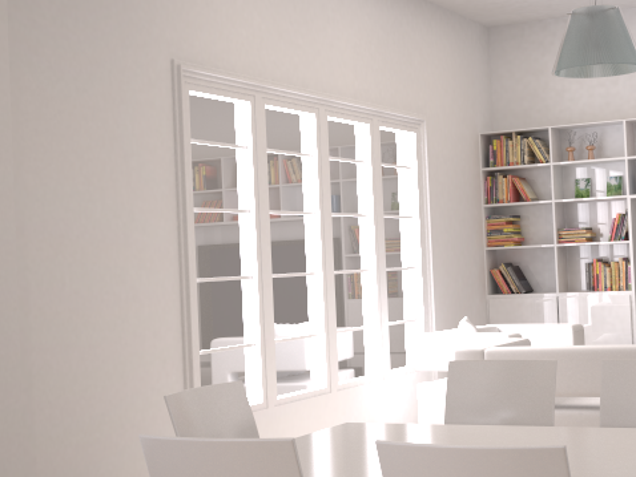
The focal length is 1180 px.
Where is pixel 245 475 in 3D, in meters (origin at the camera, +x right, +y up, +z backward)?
(-0.18, -0.60, -3.00)

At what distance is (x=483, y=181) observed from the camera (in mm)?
10562

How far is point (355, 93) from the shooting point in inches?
334

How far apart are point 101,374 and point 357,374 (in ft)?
9.19

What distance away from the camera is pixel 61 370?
572 centimetres

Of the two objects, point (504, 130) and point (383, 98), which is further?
point (504, 130)

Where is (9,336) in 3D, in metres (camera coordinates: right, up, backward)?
(-1.32, -0.42, -5.19)

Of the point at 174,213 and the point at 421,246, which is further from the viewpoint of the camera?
the point at 421,246

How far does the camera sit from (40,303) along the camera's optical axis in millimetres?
5617

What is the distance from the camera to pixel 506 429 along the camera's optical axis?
426cm

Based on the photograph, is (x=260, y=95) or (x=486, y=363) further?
(x=260, y=95)

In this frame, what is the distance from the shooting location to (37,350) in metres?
5.59

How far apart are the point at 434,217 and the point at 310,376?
7.52ft

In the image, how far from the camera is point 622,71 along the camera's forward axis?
5.89m

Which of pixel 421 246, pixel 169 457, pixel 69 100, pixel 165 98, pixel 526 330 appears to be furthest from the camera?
pixel 421 246

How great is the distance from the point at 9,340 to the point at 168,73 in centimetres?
199

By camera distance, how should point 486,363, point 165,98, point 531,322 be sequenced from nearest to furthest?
point 486,363 < point 165,98 < point 531,322

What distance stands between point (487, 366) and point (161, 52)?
274 centimetres

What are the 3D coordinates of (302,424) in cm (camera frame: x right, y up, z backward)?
(-9, -120, -762)

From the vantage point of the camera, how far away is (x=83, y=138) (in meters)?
5.93

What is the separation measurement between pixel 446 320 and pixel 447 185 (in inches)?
45.0

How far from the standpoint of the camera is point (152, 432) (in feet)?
20.6

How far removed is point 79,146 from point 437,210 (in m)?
4.33
